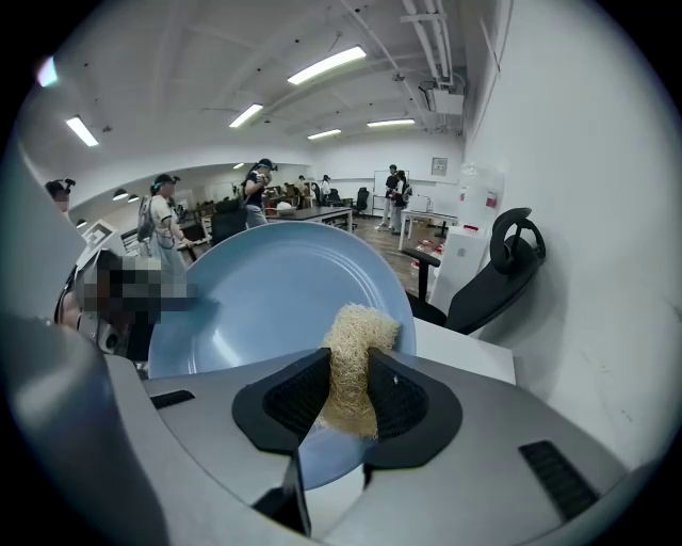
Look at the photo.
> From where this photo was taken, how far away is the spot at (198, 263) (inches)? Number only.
5.9
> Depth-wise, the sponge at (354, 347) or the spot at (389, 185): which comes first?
sponge at (354, 347)
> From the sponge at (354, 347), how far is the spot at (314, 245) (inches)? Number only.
4.6
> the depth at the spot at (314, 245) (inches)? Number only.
6.9
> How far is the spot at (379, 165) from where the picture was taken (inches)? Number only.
190.2
